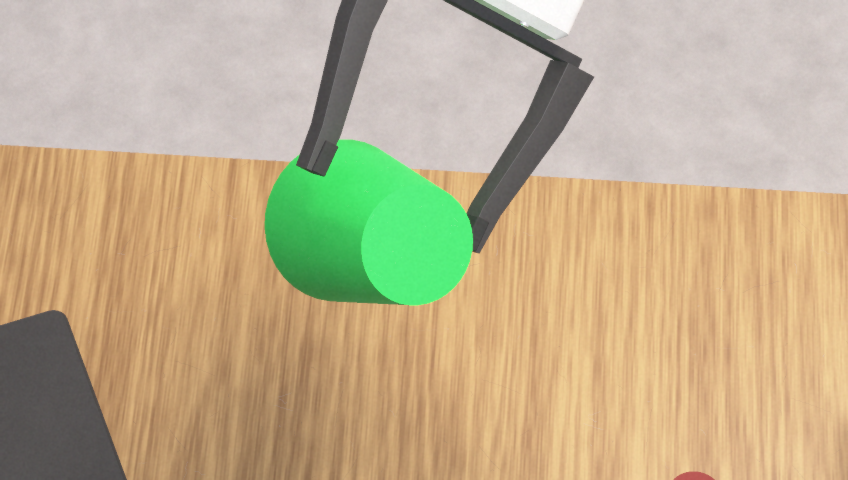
The picture puts the spot at pixel (56, 449) at a depth of 1.73 metres.
The spot at pixel (810, 44) lies at roughly 3.14 metres from the camera.
Between the cup @ (366, 230) and the spot at pixel (102, 470), the object deeper in the scene is the spot at pixel (102, 470).
How much farther the spot at pixel (828, 114) is than the spot at pixel (574, 312) from the camera: 1.29 metres.
